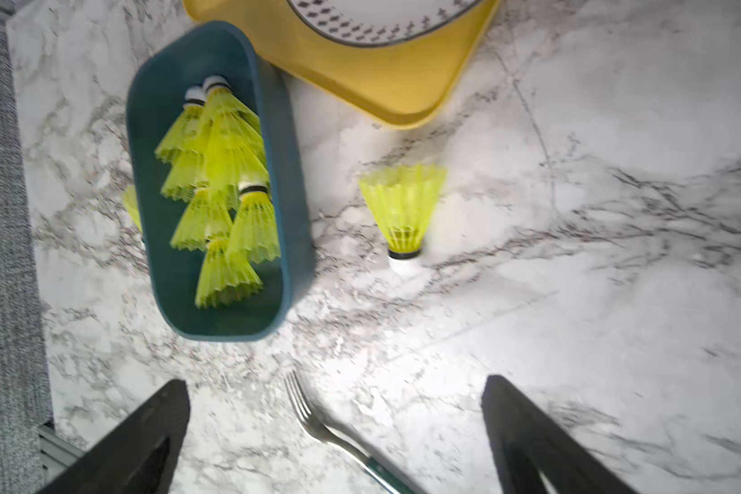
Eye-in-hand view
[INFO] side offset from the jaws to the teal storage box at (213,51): Left: 110 mm.
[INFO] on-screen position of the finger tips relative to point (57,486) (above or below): Above.
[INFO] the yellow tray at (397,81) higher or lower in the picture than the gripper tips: Higher.
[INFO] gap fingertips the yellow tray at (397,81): 224 mm.
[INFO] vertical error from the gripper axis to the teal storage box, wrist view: Up: 98 mm.
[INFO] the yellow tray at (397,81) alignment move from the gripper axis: Right: 49 mm, then up: 77 mm.
